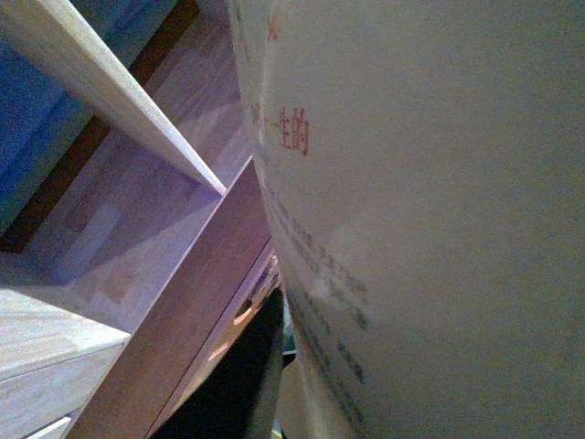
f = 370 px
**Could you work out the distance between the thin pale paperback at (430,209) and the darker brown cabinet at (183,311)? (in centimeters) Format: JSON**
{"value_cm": 74.6}

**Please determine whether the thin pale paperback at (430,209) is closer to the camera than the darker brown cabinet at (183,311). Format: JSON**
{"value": true}

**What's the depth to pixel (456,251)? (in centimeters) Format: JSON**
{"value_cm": 5.6}

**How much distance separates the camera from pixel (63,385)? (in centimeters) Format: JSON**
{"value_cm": 52.2}

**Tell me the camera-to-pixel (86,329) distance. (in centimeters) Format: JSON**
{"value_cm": 57.8}

